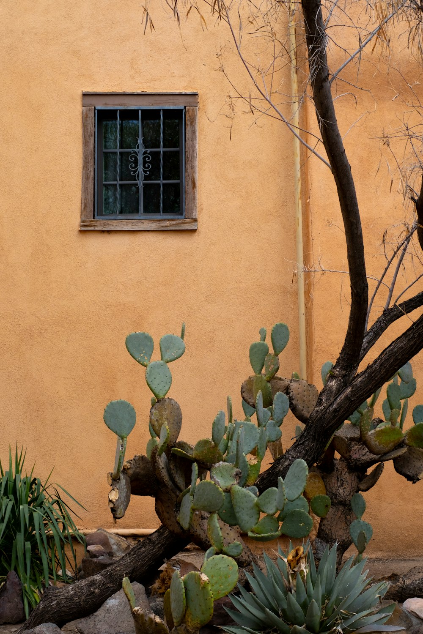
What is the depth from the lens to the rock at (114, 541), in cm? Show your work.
Edge pixels: (101, 528), (119, 557)
True span across the line of sight: about 25.7 cm
Apparent span = sqrt((119 - 101)^2 + (557 - 528)^2) = 34 px
Focal length: about 670 px
Distance from the camera = focal length * true span / apparent span = 670 * 25.7 / 34 = 506.4 cm
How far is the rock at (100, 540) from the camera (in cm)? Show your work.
Edge pixels: (84, 537), (111, 545)
True span across the line of sight: about 20.4 cm
Apparent span = sqrt((111 - 84)^2 + (545 - 537)^2) = 28 px
Distance from the camera = focal length * true span / apparent span = 670 * 20.4 / 28 = 488.1 cm
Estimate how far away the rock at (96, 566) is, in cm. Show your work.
Edge pixels: (82, 568), (115, 560)
True span across the line of sight: about 22.8 cm
Apparent span = sqrt((115 - 82)^2 + (568 - 560)^2) = 34 px
Distance from the camera = focal length * true span / apparent span = 670 * 22.8 / 34 = 449.3 cm
